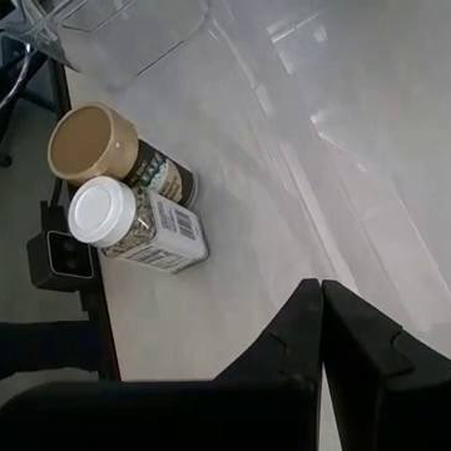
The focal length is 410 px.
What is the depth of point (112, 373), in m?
0.344
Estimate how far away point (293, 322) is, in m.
0.076
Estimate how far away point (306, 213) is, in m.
0.321
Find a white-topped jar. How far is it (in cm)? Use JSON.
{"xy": [129, 221], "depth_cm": 25.8}
